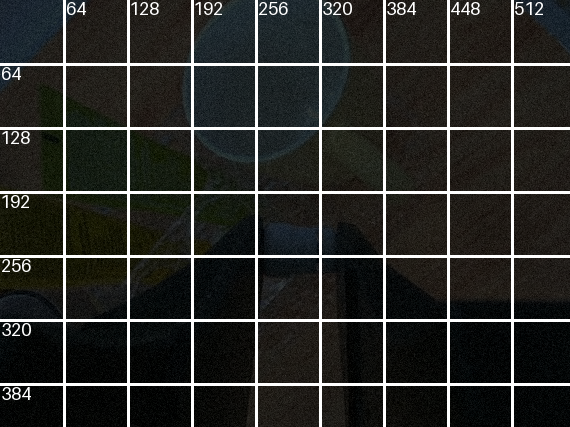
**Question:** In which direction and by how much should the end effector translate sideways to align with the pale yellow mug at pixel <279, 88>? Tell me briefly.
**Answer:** 1.7 cm left.

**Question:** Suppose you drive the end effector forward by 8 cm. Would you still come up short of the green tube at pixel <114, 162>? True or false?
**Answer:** False

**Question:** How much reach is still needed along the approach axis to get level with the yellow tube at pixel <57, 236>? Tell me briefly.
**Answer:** Around 2.8 cm to go.

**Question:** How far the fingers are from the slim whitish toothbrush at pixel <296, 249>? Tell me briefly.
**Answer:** 1.5 cm away.

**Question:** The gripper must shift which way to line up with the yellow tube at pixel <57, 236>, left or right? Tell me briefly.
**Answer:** Left, that's it.

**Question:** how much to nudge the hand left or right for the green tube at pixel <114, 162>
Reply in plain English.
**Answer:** 7.8 cm left to line up with the green tube at pixel <114, 162>.

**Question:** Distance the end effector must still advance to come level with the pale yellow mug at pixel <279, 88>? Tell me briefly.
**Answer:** 13.1 cm along the approach axis.

